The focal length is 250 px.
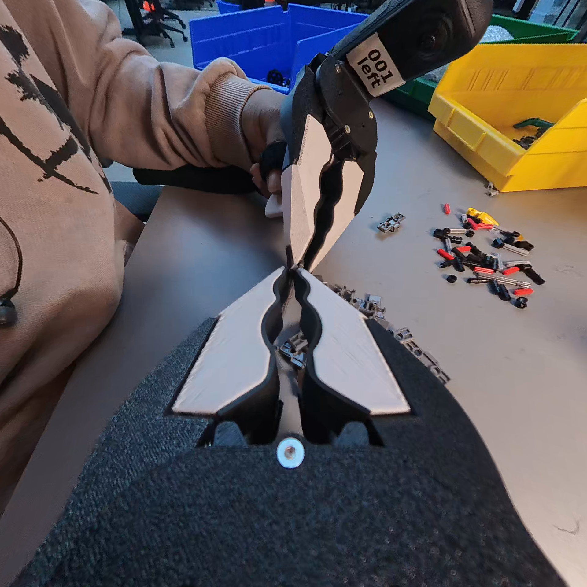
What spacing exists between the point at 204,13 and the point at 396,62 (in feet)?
19.147

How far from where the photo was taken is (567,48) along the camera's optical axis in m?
0.359

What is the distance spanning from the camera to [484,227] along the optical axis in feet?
0.892

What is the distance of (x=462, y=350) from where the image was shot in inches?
7.48

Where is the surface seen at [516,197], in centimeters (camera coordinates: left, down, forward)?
(-28.3, -12.1, 31.2)

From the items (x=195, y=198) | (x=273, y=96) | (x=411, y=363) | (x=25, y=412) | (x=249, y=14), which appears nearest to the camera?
(x=411, y=363)

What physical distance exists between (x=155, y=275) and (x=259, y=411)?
0.198 meters

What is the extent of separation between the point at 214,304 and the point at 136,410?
5.84 inches

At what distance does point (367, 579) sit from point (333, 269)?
210 mm

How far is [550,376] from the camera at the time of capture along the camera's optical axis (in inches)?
7.10

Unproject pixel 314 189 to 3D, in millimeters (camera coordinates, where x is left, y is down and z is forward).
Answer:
(-14, -68, 162)

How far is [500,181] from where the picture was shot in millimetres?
310

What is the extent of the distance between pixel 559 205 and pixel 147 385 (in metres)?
0.459

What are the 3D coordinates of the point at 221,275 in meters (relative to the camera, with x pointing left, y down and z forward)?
(0.066, -0.016, 0.227)

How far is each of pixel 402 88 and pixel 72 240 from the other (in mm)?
557

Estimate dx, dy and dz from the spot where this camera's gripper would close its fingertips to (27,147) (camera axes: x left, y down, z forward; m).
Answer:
(0.171, -0.079, 0.006)

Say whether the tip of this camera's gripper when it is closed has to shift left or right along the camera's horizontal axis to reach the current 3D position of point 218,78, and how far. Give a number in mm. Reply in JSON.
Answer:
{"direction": "left", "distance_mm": 71}

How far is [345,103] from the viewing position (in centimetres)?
18.2

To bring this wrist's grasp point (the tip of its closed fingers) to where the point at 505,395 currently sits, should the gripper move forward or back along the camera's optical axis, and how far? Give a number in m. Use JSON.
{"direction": "forward", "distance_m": 0.019}

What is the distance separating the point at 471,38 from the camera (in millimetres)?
138

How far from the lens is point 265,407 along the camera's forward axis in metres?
0.072

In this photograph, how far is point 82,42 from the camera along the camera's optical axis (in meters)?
0.231

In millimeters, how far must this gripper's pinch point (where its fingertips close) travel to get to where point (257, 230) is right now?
129

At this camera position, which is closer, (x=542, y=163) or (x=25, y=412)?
(x=25, y=412)

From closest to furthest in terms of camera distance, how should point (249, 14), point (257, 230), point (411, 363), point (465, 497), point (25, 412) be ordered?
1. point (465, 497)
2. point (411, 363)
3. point (25, 412)
4. point (257, 230)
5. point (249, 14)

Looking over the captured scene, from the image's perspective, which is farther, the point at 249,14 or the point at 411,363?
the point at 249,14

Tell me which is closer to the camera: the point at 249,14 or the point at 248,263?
the point at 248,263
